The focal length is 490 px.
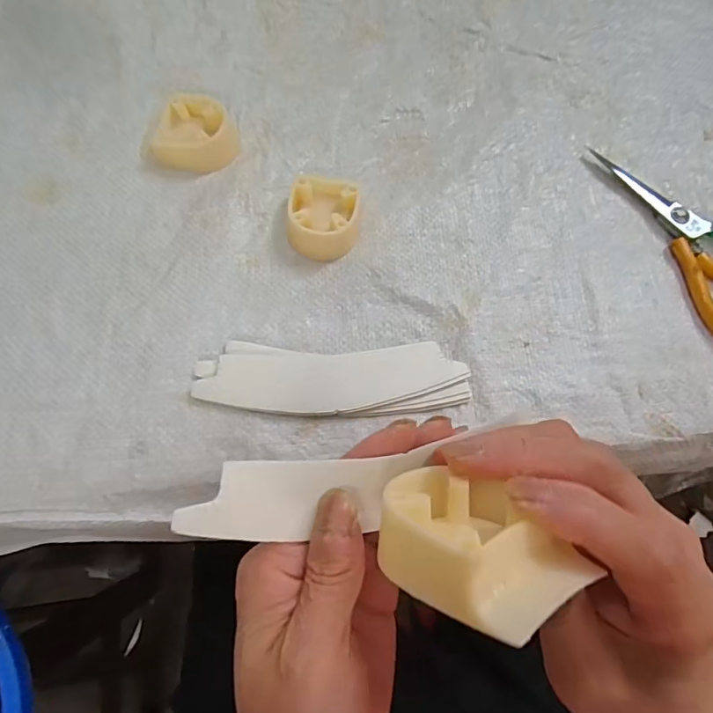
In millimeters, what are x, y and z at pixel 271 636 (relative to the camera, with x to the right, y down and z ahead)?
(-28, 92, 160)

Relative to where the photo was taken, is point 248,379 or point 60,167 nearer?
point 248,379

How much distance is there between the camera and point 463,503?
166 millimetres

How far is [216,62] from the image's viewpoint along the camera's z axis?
37.3cm

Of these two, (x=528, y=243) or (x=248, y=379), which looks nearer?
(x=248, y=379)

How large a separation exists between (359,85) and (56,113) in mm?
221

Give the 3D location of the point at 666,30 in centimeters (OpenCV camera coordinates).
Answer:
(25.7, -27.0, 40.4)

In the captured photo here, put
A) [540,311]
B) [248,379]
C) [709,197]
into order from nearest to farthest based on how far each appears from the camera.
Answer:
[248,379]
[540,311]
[709,197]

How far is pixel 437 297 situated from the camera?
31.4cm

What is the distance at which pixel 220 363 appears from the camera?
0.944ft

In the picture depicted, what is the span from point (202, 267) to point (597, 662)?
281 millimetres

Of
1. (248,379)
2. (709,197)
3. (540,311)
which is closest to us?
(248,379)

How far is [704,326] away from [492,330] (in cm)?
14.0

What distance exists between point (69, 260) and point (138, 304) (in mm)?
57

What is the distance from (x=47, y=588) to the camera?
88.1cm

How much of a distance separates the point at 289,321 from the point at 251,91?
7.44 inches

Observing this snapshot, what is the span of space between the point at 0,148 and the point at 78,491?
250 mm

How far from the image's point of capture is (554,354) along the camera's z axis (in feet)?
1.01

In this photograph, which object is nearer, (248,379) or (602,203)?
(248,379)

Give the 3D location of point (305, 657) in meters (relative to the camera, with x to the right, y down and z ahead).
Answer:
(-0.016, 0.093, 0.151)

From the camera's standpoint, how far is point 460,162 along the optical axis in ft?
1.15

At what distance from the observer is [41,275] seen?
30.9cm

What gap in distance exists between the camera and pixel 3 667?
12.41 inches
